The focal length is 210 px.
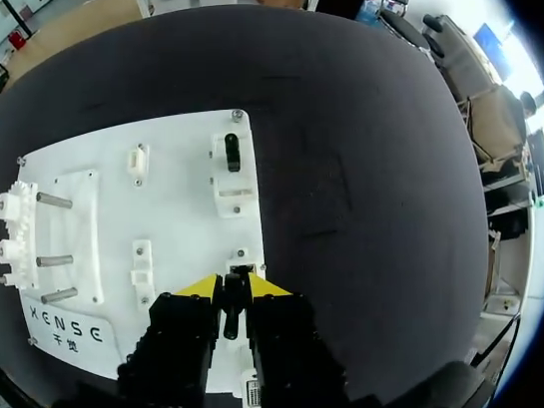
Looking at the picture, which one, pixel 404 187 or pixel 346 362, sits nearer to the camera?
pixel 346 362

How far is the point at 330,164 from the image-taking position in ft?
0.613

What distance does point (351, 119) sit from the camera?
7.93 inches

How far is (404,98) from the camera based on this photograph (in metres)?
0.231

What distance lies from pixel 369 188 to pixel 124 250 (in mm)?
226

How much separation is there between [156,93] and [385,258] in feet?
0.926

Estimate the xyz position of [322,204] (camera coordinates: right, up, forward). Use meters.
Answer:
(0.044, -0.001, 0.179)

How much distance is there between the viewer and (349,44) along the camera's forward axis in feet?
0.759

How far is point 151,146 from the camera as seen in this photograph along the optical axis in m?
0.152

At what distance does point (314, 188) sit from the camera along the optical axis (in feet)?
0.591

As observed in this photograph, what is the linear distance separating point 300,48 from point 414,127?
0.179 metres

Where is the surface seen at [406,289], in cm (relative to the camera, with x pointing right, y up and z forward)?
(15.2, -9.3, 18.5)

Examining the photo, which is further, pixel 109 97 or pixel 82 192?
pixel 109 97

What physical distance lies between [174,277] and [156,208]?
5.5 cm

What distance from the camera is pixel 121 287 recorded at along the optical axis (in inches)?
5.09

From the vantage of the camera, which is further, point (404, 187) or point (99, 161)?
point (404, 187)

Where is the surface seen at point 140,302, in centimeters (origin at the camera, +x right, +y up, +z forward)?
(-10.1, -8.0, 13.0)

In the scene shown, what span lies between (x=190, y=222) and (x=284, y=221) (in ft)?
0.244

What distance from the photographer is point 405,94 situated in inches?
9.21

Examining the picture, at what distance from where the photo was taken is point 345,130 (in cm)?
19.7

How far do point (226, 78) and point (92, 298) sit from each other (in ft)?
0.803
